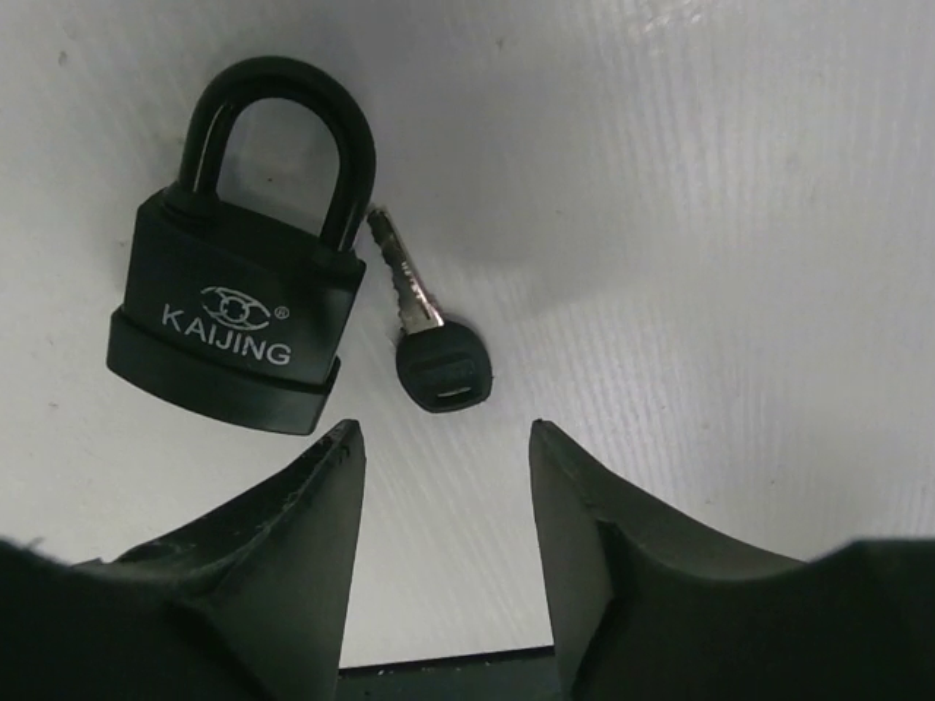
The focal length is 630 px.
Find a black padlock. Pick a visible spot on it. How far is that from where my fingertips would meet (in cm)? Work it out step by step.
Where the fingertips would meet: pixel (444, 422), depth ≈ 14.9 cm
Black padlock: pixel (227, 327), depth ≈ 14.7 cm
Forward = object depth - fingertip depth = 14.7 - 14.9 = -0.2 cm
Right of the fingertips ≈ -5.1 cm
Down from the fingertips ≈ -2.2 cm
Distance = sqrt(forward^2 + right^2 + down^2) = sqrt((-0.2)^2 + (-5.1)^2 + (-2.2)^2) = 5.6 cm
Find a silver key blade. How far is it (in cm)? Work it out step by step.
Pixel: (415, 305)
Edge pixels: (384, 208), (424, 330)
Span in pixels = sqrt((424 - 384)^2 + (330 - 208)^2) = 128 px
Real span ≈ 3.5 cm
Distance = focal length * real span / span in pixels = 630 * 3.5 / 128 = 17.2 cm
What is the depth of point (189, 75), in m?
0.14
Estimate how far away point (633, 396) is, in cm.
18.8
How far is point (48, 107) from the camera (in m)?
0.15
